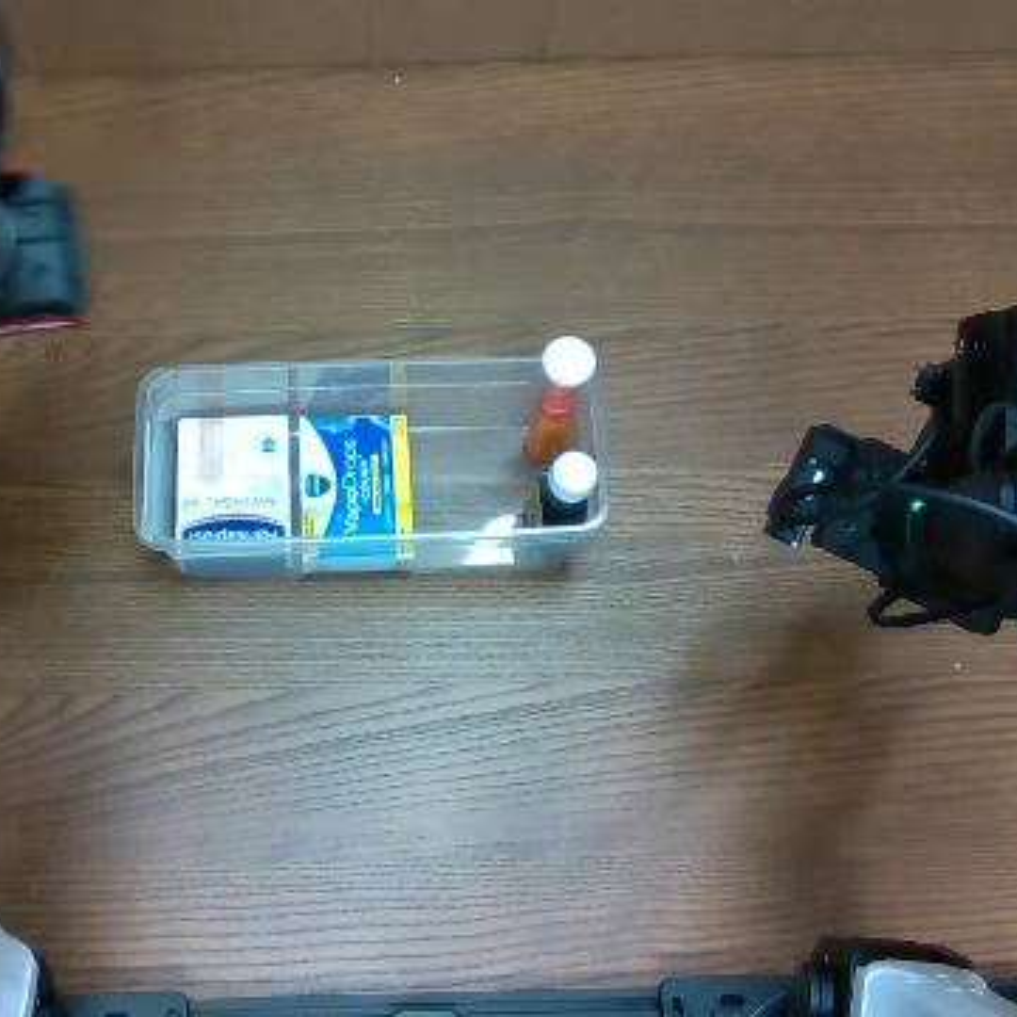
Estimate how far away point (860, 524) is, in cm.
68.9
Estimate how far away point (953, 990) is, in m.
0.621
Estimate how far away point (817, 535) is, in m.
0.692
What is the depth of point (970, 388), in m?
0.606
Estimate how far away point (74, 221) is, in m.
0.659
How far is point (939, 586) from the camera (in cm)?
69.1
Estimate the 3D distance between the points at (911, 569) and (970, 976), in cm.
20.8
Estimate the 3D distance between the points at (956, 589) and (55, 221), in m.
0.508
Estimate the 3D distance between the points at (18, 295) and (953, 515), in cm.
46.3
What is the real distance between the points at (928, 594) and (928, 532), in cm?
6.0
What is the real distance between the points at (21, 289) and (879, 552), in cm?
46.6
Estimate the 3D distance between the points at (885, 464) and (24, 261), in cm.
46.2
